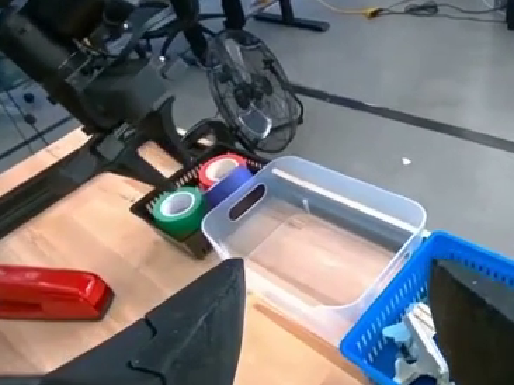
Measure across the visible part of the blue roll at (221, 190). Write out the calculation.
Actual size ≈ 6.6 cm
Edge pixels: (207, 202), (248, 169)
Apparent size = sqrt((248 - 207)^2 + (202 - 169)^2) = 53 px
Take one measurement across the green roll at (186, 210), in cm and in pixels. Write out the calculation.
Actual size ≈ 6.2 cm
Edge pixels: (157, 225), (205, 201)
Apparent size = sqrt((205 - 157)^2 + (225 - 201)^2) = 54 px
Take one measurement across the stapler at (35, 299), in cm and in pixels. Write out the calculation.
Actual size ≈ 5.9 cm
Edge pixels: (35, 318), (37, 267)
Apparent size = sqrt((37 - 35)^2 + (318 - 267)^2) = 51 px
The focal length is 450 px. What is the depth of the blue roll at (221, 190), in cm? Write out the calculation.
Depth = focal length * actual size / apparent size = 450 * 6.6 / 53 = 56.0 cm
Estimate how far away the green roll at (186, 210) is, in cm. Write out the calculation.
Depth = focal length * actual size / apparent size = 450 * 6.2 / 54 = 51.7 cm
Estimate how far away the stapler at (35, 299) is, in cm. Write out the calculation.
Depth = focal length * actual size / apparent size = 450 * 5.9 / 51 = 52.1 cm
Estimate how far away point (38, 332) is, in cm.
50.6
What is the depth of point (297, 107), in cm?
228.7
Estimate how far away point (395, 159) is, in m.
2.015
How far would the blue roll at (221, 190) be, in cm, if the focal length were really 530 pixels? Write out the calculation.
Depth = focal length * actual size / apparent size = 530 * 6.6 / 53 = 66.0 cm
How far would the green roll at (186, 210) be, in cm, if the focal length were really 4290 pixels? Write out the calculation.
Depth = focal length * actual size / apparent size = 4290 * 6.2 / 54 = 492.6 cm
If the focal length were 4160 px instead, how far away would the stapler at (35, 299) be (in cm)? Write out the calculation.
Depth = focal length * actual size / apparent size = 4160 * 5.9 / 51 = 481.3 cm
